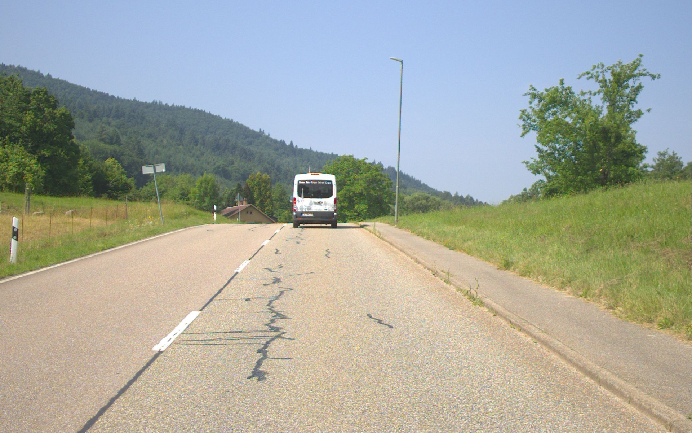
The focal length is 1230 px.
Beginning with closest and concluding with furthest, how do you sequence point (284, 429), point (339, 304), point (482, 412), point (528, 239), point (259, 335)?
point (284, 429) → point (482, 412) → point (259, 335) → point (339, 304) → point (528, 239)

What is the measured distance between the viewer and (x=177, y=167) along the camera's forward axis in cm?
5384

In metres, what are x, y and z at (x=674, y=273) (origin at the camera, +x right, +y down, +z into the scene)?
(4.29, 0.78, 16.00)

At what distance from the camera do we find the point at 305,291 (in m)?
19.6

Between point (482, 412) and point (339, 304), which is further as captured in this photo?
point (339, 304)

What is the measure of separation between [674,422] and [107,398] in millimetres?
4216

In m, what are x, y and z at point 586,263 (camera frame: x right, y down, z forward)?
(3.94, 0.82, 20.00)

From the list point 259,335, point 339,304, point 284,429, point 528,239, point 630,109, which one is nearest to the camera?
point 284,429

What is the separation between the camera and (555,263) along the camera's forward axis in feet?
70.7

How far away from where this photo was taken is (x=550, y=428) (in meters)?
8.22

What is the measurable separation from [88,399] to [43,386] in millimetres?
819

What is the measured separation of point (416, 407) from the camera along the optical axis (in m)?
8.99

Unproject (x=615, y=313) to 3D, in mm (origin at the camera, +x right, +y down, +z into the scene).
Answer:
(3342, 1243, 15213)

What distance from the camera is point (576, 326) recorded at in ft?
44.8

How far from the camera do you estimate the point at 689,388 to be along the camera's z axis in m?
9.37

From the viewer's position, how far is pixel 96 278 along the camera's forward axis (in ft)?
73.9

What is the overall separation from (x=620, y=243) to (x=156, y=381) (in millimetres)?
11763

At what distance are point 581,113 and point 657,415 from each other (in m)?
45.0

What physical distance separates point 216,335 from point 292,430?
5.58 meters

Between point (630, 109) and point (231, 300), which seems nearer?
point (231, 300)

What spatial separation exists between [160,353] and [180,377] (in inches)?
60.3

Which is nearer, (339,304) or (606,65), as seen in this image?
(339,304)

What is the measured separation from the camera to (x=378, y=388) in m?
9.91
